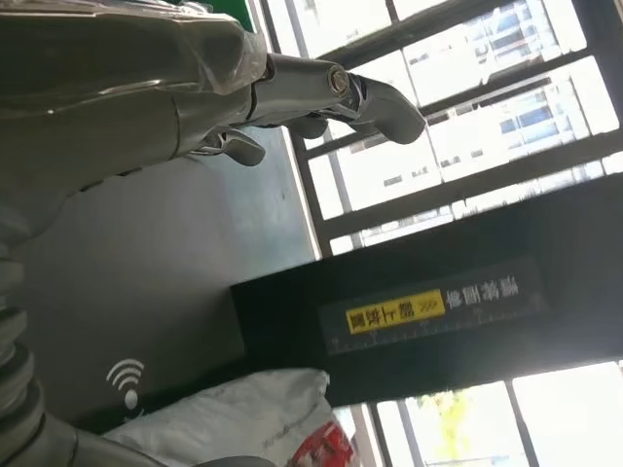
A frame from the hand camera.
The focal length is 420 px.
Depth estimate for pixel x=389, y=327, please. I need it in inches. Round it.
About 15 inches from the camera.
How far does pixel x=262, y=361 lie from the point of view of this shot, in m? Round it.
Approximately 0.44 meters.
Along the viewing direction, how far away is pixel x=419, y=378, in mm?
Depth: 377 millimeters.
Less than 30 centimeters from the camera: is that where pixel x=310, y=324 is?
no
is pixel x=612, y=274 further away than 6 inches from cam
yes
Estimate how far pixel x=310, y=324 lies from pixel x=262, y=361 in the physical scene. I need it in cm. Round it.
7 centimeters
